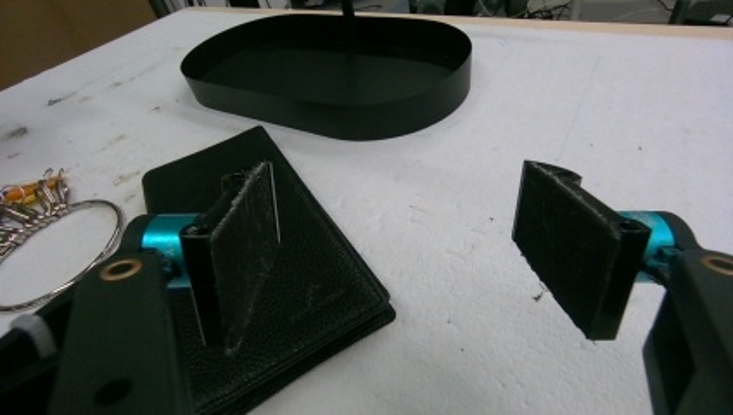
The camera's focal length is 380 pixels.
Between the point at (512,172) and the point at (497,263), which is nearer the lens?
point at (497,263)
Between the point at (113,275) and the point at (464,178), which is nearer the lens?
point at (113,275)
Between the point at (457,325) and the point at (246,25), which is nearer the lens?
point at (457,325)
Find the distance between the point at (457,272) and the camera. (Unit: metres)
0.184
